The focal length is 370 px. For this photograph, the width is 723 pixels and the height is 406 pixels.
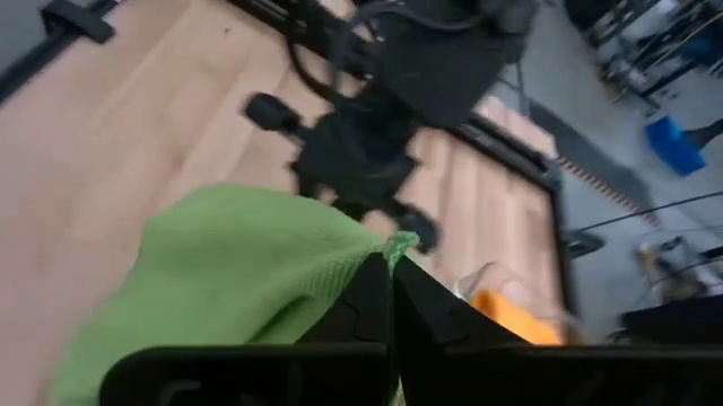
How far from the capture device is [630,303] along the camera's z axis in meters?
2.22

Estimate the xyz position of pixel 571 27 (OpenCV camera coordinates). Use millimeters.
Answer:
(2336, -1955, 3982)

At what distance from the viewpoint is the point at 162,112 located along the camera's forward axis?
389mm

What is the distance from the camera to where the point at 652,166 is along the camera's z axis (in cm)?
334.8

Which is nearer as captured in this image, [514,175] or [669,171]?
[514,175]

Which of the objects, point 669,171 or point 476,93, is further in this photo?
point 669,171

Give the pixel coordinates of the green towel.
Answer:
(385, 244)

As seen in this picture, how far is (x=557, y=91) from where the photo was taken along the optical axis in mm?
3048

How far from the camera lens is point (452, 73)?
0.635 feet

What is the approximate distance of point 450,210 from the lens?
0.54 m

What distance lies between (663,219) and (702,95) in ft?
8.68

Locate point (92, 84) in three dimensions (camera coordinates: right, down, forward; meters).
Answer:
(-0.268, -0.123, 0.366)

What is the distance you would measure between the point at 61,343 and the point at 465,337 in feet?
1.08

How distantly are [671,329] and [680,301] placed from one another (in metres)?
0.15

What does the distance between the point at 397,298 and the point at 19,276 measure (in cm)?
32.8

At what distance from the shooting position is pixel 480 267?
523mm

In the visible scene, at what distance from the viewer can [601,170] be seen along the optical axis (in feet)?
9.20

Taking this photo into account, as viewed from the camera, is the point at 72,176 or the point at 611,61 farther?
the point at 611,61
